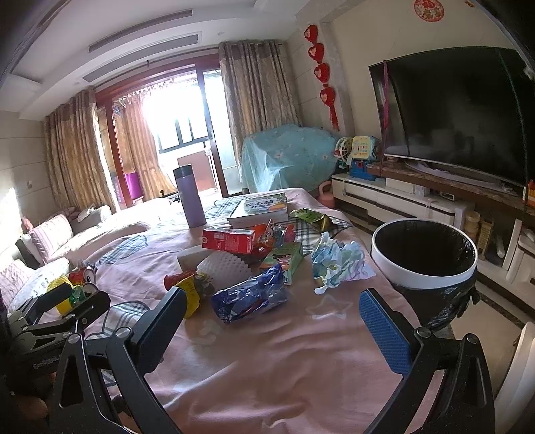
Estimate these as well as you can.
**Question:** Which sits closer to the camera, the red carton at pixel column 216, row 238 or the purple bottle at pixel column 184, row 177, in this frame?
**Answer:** The red carton, I think.

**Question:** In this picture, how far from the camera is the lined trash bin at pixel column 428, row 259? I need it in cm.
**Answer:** That's 33.2 centimeters.

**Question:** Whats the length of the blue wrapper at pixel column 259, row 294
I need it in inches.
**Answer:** I make the blue wrapper at pixel column 259, row 294 about 3.7 inches.

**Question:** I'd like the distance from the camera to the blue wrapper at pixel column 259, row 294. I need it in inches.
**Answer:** Estimated at 9.3 inches.

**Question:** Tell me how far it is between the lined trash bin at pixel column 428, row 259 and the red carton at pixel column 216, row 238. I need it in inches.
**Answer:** Straight line: 16.4 inches.

